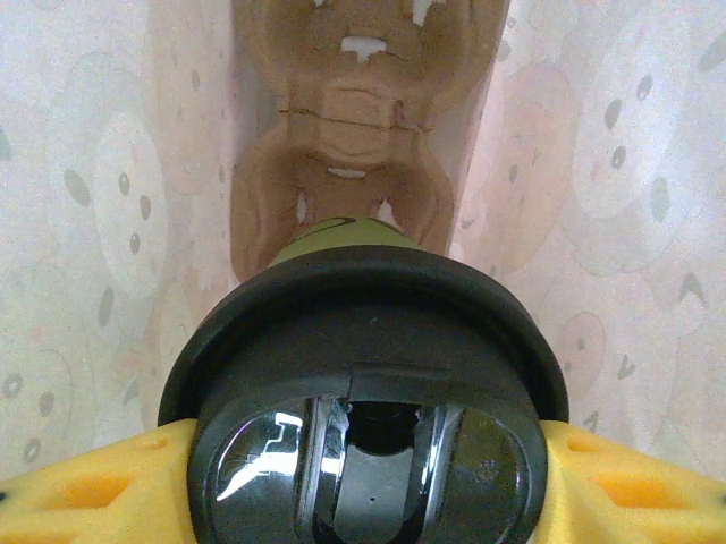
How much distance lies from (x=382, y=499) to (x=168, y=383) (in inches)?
1.84

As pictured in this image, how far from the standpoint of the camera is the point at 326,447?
76 mm

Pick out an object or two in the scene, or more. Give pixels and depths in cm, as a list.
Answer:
- black-lidded takeout coffee [362, 329]: 7.5 cm

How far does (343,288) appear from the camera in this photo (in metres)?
0.082

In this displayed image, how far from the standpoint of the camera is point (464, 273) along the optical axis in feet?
0.274

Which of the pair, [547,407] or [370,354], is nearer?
[370,354]

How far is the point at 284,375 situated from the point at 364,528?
35 mm

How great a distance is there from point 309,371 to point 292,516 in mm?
30

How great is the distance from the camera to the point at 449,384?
0.220 feet

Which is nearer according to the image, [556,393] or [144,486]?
[144,486]

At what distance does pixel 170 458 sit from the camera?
0.249 ft

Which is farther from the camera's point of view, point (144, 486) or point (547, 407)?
point (547, 407)

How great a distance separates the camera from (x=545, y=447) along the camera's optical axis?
0.241 feet

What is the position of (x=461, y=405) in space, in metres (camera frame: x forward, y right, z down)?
(0.068, 0.015, 0.020)

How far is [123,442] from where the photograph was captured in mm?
81

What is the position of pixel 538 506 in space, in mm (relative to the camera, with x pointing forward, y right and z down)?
(79, 31, 41)

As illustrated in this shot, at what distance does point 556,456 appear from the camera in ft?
0.252
